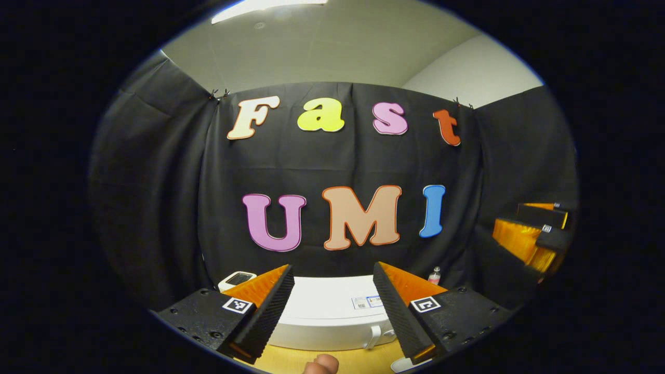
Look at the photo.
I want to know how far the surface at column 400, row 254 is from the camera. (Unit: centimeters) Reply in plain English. Seen from the camera, the surface at column 400, row 254 lies at a depth of 68.3 centimeters.
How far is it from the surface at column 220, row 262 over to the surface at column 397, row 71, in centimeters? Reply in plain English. The direct distance between the surface at column 220, row 262 and the surface at column 397, row 71 works out to 282.5 centimeters.
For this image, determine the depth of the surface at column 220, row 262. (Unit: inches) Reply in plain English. In camera coordinates, the surface at column 220, row 262 has a depth of 24.5 inches.
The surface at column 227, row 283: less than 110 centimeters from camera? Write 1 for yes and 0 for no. 1
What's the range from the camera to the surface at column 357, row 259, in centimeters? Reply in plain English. Measured from the camera, the surface at column 357, row 259 is 66.7 centimeters away.
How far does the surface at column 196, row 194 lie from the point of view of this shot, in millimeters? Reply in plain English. From where the picture was taken, the surface at column 196, row 194 is about 646 millimeters away.
